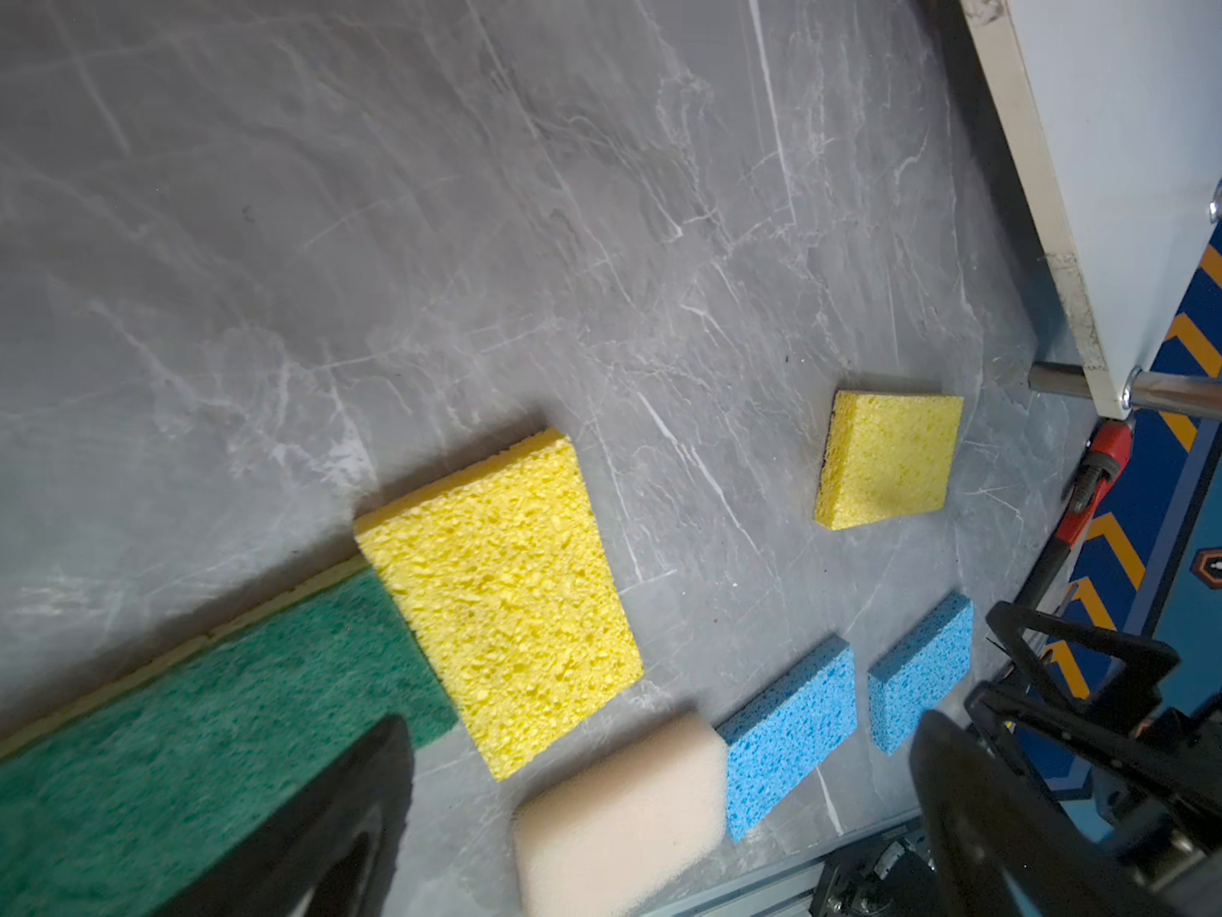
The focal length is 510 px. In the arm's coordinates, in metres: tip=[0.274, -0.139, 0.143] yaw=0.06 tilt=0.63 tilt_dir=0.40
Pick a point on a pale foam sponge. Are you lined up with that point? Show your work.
Pale foam sponge: pixel (486, 555)
Where the gripper would land if it went straight down: (491, 529)
Offset right in the picture ≈ -0.003 m
Offset up in the picture ≈ -0.009 m
Picture right, in the arm's axes = (cos(yaw), sin(yaw)) = (cos(0.06), sin(0.06)) = (0.998, 0.060)
Picture up, in the arm's axes = (-sin(yaw), cos(yaw)) = (-0.060, 0.998)
Move = offset right · picture right + offset up · picture up = -0.003 · (0.998, 0.060) + (-0.009) · (-0.060, 0.998) = (-0.002, -0.009) m
Goal = tip + move = (0.274, -0.139) + (-0.002, -0.009) = (0.272, -0.148) m
Distance to move = √((-0.002)² + (-0.009)²) = 0.009 m
Lined up (within 0.02 m)? 0.009 < 0.02, so yes
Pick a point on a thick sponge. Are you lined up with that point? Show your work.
Thick sponge: pixel (893, 434)
Where the gripper would land if it went straight down: (491, 529)
Offset right in the picture ≈ 0.239 m
Offset up in the picture ≈ 0.001 m
Picture right, in the arm's axes = (cos(yaw), sin(yaw)) = (cos(0.06), sin(0.06)) = (0.998, 0.060)
Picture up, in the arm's axes = (-sin(yaw), cos(yaw)) = (-0.060, 0.998)
Move = offset right · picture right + offset up · picture up = 0.239 · (0.998, 0.060) + 0.001 · (-0.060, 0.998) = (0.238, 0.015) m
Goal = tip + move = (0.274, -0.139) + (0.238, 0.015) = (0.512, -0.124) m
Distance to move = √(0.238² + 0.015²) = 0.238 m
Lined up (within 0.02 m)? 0.238 ≥ 0.02, so no
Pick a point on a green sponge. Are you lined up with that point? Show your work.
Green sponge: pixel (98, 819)
Where the gripper would land if it went straight down: (491, 529)
Offset right in the picture ≈ -0.109 m
Offset up in the picture ≈ -0.053 m
Picture right, in the arm's axes = (cos(yaw), sin(yaw)) = (cos(0.06), sin(0.06)) = (0.998, 0.060)
Picture up, in the arm's axes = (-sin(yaw), cos(yaw)) = (-0.060, 0.998)
Move = offset right · picture right + offset up · picture up = -0.109 · (0.998, 0.060) + (-0.053) · (-0.060, 0.998) = (-0.106, -0.059) m
Goal = tip + move = (0.274, -0.139) + (-0.106, -0.059) = (0.168, -0.198) m
Distance to move = √((-0.106)² + (-0.059)²) = 0.121 m
Lined up (within 0.02 m)? 0.121 ≥ 0.02, so no
